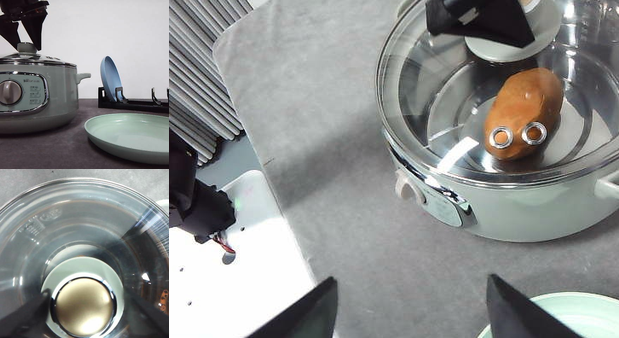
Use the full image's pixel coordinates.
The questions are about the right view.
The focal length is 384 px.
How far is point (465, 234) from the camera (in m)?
0.408
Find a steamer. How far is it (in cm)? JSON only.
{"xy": [532, 155], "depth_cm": 36.8}
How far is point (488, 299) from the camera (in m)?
0.120
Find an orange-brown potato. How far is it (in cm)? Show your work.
Location: (525, 112)
Endpoints: (496, 159), (551, 71)
Span in the image = sqrt((551 - 496)**2 + (159 - 71)**2) = 104 px
Actual span ~ 9.2 cm
Depth = focal length * actual span / span in the image = 384 * 9.2 / 104 = 34.0 cm
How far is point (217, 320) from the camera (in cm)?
44.8
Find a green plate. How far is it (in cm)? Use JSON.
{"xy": [615, 328], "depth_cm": 32.6}
